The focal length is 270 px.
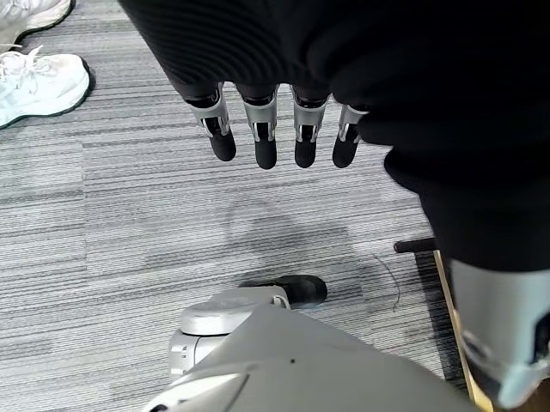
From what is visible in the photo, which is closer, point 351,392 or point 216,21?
point 216,21

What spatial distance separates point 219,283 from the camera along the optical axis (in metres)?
0.501

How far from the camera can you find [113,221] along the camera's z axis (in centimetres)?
49.9

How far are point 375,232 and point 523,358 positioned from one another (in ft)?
1.588

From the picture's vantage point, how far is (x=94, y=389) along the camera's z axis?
460 millimetres

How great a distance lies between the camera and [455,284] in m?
0.079

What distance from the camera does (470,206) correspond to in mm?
61

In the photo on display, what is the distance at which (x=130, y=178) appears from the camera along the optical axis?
1.686 feet

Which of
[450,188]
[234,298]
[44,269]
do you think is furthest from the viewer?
[44,269]

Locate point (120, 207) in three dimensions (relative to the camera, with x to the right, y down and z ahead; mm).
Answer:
(-299, -27, 504)

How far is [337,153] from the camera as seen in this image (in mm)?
184

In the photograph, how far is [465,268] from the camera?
0.238ft

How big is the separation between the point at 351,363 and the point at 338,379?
12 millimetres

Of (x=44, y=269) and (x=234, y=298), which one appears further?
(x=44, y=269)

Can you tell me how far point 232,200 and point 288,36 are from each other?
0.476 m

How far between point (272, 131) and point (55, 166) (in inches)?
20.96

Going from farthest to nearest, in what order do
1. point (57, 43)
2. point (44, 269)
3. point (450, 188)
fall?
point (57, 43), point (44, 269), point (450, 188)

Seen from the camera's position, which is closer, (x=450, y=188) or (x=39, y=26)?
(x=450, y=188)

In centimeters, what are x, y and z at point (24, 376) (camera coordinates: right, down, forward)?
(-43.6, 26.4, 45.1)

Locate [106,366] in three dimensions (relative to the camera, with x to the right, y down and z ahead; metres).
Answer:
(-0.301, 0.251, 0.466)

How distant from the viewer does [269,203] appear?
53.5cm

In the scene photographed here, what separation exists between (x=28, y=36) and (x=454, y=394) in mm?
841

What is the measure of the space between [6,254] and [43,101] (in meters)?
0.291
